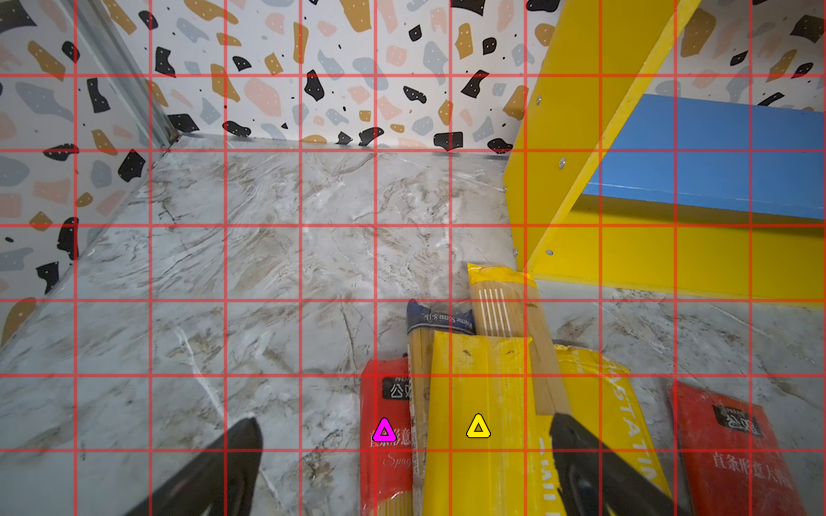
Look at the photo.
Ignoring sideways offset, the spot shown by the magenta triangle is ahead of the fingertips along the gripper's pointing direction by 105mm.
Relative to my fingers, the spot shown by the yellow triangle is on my right.
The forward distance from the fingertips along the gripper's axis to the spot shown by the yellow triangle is 82mm.
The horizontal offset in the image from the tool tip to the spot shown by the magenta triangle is 18mm to the left.
